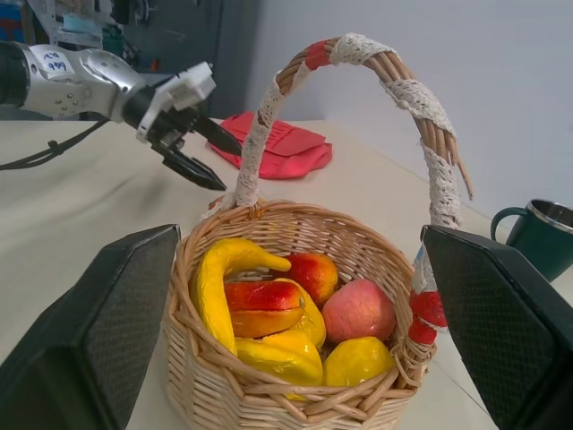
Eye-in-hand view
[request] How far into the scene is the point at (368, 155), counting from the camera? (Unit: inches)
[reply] 30.5 inches
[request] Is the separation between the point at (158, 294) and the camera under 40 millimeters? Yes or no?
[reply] No
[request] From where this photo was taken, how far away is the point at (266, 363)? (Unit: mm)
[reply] 229 millimeters
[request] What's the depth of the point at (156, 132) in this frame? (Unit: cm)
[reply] 34.6 centimeters
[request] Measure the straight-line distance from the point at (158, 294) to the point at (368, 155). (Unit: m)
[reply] 0.739 meters
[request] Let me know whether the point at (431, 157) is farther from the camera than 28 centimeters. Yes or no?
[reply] No
